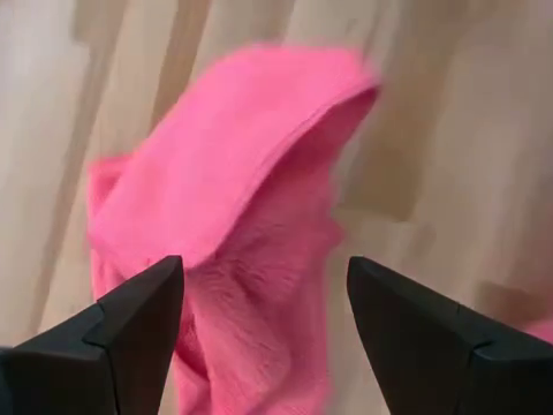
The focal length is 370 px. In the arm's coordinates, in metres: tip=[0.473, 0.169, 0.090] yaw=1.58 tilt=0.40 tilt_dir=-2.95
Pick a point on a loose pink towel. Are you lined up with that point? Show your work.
Loose pink towel: at (234, 197)
Spot straight below the gripper: (269, 265)
Error right in the image: about -0.012 m
Error up in the image: about 0.024 m
Image right, in the arm's axes = (cos(yaw), sin(yaw)) = (cos(1.58), sin(1.58)) = (-0.009, 1.000)
Image up, in the arm's axes = (-sin(yaw), cos(yaw)) = (-1.000, -0.009)
Move = error right * image right + error up * image up = -0.012 * (-0.009, 1.000) + 0.024 * (-1.000, -0.009) = (-0.024, -0.012) m
Target = tip + move = (0.473, 0.169) + (-0.024, -0.012) = (0.449, 0.157) m
Length of the move = sqrt((-0.024)^2 + (-0.012)^2) = 0.027 m
Lined up (within 0.02 m)? 0.027 >= 0.02, so no
